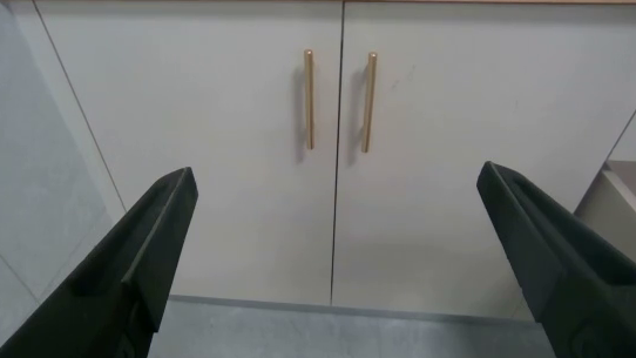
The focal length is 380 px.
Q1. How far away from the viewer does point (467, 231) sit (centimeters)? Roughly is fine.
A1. 66 centimeters

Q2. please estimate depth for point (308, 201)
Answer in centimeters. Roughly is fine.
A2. 65 centimeters

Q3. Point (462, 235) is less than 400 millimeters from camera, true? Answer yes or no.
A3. no

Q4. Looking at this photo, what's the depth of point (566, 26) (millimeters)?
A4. 445 millimeters

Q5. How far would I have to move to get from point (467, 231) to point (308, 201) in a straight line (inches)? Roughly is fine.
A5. 11 inches

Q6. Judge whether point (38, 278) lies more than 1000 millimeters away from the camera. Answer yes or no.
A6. no

